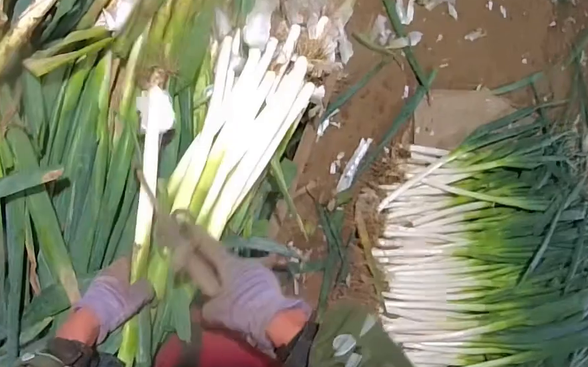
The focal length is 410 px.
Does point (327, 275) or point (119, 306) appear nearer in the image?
point (119, 306)

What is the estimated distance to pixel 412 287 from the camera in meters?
1.193

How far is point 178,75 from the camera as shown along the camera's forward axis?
618 millimetres

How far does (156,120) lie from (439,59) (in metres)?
1.104

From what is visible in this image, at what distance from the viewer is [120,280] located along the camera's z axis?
0.447 metres

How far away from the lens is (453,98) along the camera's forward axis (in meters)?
1.360

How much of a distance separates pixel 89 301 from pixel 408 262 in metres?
1.006

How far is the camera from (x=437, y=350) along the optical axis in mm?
1140

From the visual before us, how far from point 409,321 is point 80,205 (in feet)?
3.250

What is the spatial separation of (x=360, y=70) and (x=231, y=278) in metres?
0.948

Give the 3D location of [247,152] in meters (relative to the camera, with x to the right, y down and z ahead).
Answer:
(-0.072, -0.049, 0.634)

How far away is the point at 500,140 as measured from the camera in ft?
4.575

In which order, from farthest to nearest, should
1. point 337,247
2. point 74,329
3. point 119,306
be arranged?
point 337,247, point 119,306, point 74,329

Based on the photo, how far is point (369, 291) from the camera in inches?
47.70

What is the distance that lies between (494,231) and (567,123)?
735 millimetres

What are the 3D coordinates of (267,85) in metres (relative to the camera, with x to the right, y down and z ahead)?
(-0.044, -0.167, 0.688)

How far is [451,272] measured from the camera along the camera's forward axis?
1199 mm

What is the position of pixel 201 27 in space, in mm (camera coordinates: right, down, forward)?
(-152, -268, 656)

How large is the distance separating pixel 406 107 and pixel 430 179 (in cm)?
24.4

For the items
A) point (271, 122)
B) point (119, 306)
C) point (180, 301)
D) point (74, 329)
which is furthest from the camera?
point (271, 122)

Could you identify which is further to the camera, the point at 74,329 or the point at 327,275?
the point at 327,275

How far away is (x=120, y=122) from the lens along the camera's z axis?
582 mm
